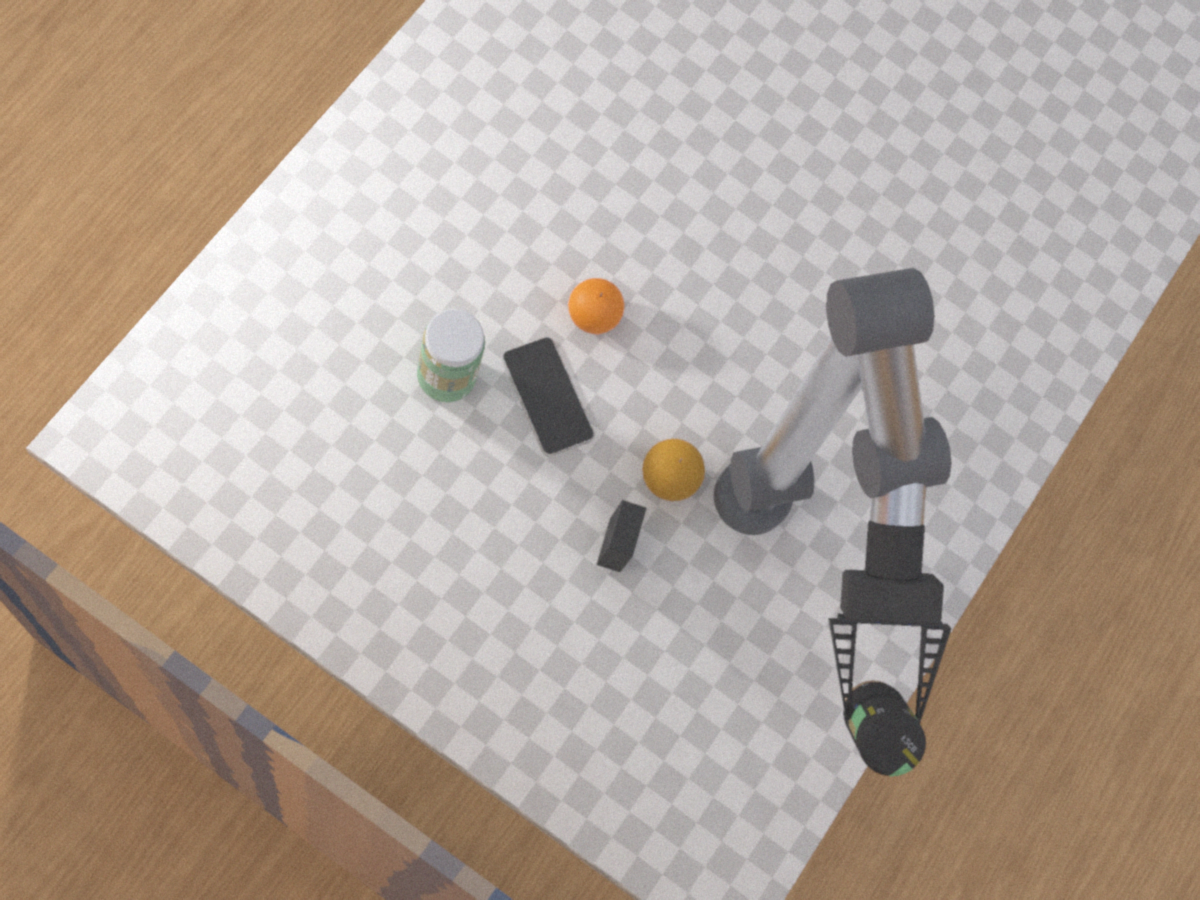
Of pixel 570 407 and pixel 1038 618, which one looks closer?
pixel 570 407

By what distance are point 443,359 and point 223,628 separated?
91.0 centimetres

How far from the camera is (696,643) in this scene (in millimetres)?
2096

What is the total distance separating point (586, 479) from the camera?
2.135 m

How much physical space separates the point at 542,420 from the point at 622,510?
0.605 ft

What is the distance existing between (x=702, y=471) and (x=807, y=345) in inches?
10.38

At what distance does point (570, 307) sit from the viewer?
215.6 cm

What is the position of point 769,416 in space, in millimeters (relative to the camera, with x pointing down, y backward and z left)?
(-44, -2201, -223)

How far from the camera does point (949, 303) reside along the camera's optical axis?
2292 millimetres

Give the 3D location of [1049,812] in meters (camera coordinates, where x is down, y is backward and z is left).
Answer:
(0.615, -2.832, -0.762)

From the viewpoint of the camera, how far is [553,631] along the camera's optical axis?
6.795 feet

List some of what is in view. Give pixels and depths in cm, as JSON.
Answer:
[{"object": "phone", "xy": [547, 396], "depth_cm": 215.1}, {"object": "box", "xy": [621, 536], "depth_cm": 202.3}]

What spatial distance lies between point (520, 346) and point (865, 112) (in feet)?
2.031

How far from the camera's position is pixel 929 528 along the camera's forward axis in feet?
7.189

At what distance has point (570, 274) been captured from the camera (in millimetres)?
2214

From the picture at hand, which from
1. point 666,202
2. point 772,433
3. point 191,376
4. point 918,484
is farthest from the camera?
point 666,202

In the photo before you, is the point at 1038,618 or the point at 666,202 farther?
the point at 1038,618

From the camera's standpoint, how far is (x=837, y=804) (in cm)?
206.5
